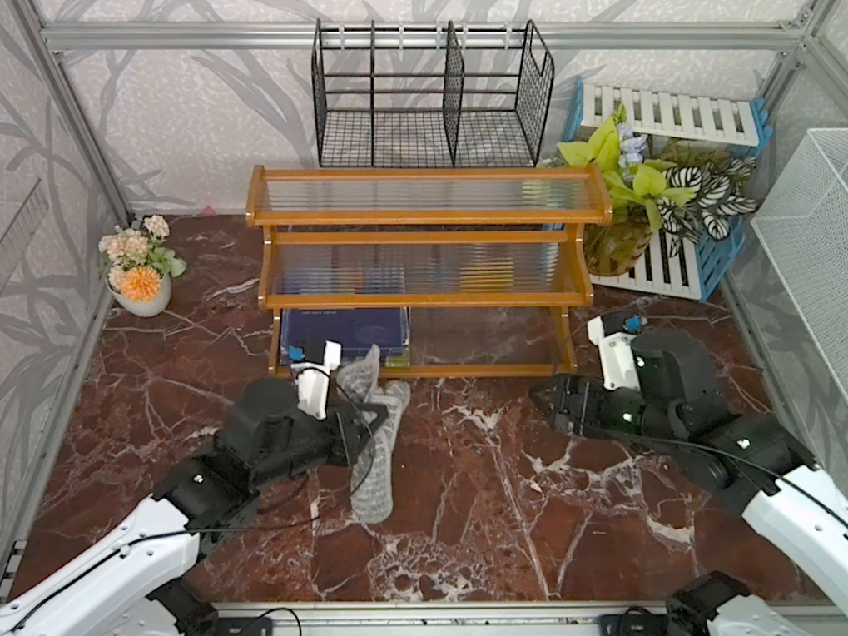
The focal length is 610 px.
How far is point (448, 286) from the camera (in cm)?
112.2
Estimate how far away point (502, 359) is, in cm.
102.1
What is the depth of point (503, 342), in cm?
104.2
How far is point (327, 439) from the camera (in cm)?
68.2
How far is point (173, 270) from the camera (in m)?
1.038
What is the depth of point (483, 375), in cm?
99.8
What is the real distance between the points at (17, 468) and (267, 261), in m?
0.495
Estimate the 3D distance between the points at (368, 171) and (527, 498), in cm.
52.3
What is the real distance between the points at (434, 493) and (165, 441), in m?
0.413
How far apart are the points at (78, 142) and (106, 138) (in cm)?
5.1
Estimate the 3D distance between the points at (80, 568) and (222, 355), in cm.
55.6
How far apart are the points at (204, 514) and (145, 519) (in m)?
0.050
